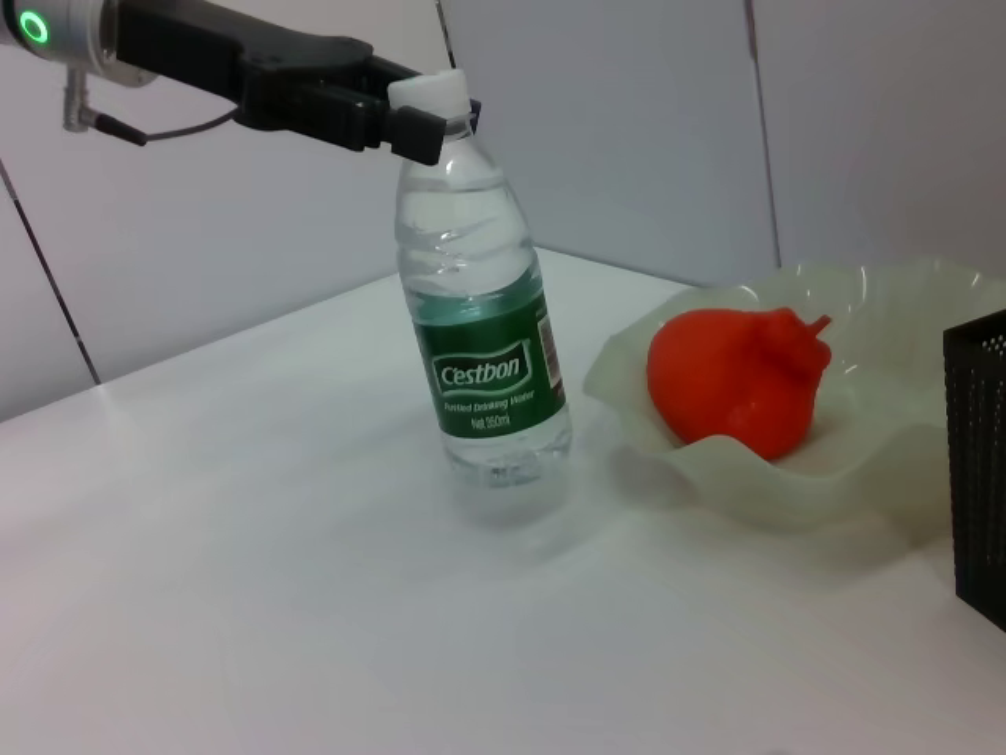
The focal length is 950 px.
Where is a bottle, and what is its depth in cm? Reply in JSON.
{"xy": [469, 271], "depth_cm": 42.6}
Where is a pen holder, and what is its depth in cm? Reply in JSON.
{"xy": [976, 345], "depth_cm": 31.0}
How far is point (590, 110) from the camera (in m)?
0.745
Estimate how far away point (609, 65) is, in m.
0.699
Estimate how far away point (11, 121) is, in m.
0.750
